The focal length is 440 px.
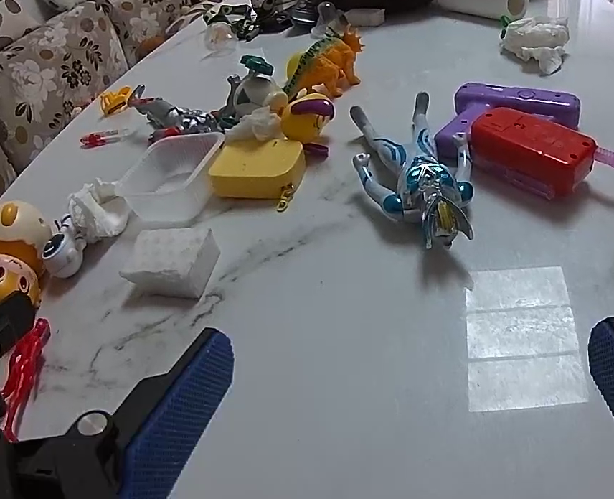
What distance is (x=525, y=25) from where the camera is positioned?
1.111 feet

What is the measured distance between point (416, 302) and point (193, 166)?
0.208 meters

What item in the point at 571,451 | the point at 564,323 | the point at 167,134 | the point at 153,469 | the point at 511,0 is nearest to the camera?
the point at 153,469

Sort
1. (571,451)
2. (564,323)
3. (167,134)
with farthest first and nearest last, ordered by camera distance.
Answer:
(167,134) > (564,323) > (571,451)

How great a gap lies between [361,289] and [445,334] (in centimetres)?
4.8

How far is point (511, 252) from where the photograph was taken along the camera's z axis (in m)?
0.203

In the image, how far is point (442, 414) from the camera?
0.515 ft

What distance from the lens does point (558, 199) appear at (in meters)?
0.218

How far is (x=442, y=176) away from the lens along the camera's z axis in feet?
0.695

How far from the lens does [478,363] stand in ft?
0.550

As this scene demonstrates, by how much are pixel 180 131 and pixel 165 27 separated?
2.176m

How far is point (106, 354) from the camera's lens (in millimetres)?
224

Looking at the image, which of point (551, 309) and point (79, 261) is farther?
point (79, 261)

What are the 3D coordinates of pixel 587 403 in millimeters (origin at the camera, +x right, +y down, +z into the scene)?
(104, 63, 138)

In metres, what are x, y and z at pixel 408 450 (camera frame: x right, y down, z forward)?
(0.034, 0.076, 0.151)

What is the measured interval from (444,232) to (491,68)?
0.245 metres

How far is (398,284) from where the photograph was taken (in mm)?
209

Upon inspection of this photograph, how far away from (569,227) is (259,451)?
0.612 ft

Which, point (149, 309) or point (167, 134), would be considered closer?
point (149, 309)

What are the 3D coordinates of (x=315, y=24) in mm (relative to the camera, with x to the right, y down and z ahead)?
(1, -304, 553)

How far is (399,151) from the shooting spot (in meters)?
0.249

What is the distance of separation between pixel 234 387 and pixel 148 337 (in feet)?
0.210

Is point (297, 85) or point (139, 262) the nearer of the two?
point (139, 262)
